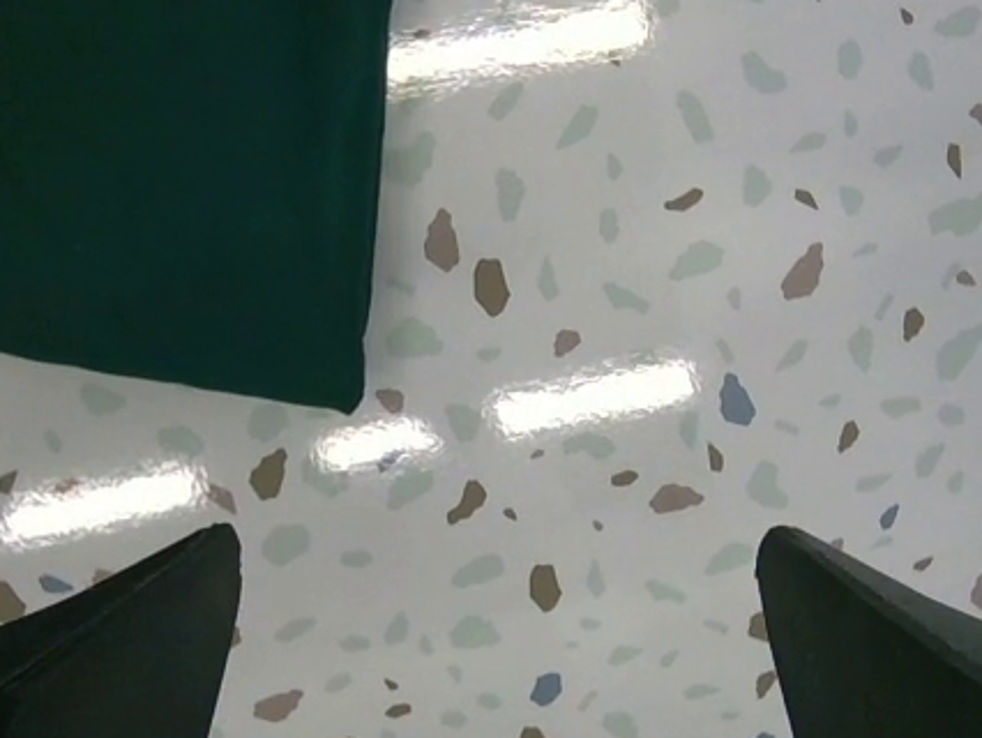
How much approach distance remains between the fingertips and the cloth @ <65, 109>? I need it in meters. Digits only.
0.185

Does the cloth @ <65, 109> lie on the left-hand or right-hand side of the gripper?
left

